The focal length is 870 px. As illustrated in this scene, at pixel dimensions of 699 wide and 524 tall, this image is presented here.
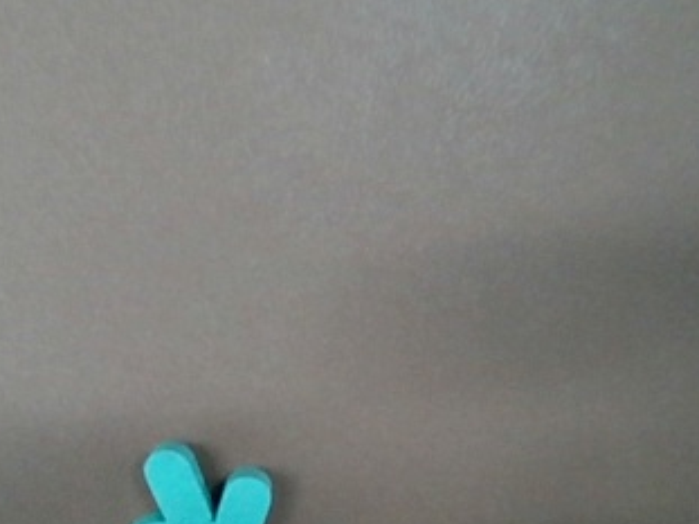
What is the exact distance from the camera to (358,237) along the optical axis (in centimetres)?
17.3

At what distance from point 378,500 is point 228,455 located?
0.032m

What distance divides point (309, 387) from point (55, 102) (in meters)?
0.074

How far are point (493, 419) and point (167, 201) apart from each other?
78 millimetres

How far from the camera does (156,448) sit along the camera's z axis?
6.44 inches

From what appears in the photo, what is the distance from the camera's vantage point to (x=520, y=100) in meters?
0.178

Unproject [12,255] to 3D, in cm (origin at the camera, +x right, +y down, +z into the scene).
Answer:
(-6.6, -0.1, 16.4)

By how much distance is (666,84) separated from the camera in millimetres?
182

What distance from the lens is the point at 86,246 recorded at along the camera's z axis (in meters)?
0.166

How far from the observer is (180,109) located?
0.169 m

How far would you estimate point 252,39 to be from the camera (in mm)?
171

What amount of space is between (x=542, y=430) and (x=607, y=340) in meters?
0.022

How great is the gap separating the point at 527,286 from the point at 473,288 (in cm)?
1.1

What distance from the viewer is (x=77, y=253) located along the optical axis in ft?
0.545

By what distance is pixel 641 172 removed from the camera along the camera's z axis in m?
0.181

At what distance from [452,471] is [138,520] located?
2.51 inches

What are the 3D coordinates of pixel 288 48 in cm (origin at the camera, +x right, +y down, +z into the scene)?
(-1.2, -4.1, 17.2)

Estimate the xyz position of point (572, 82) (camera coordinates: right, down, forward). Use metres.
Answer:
(0.043, -0.035, 0.179)
